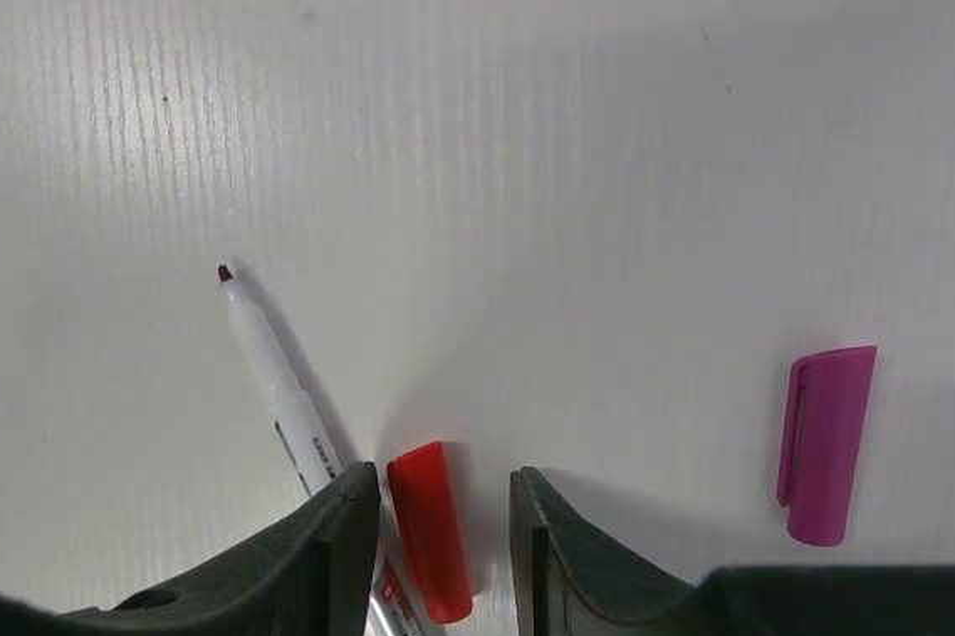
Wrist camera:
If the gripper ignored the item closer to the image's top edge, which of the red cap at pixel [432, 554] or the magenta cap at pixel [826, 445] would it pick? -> The red cap
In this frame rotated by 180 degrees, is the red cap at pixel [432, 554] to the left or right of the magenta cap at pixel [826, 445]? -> Right
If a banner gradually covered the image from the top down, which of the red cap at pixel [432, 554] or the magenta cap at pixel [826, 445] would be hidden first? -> The magenta cap
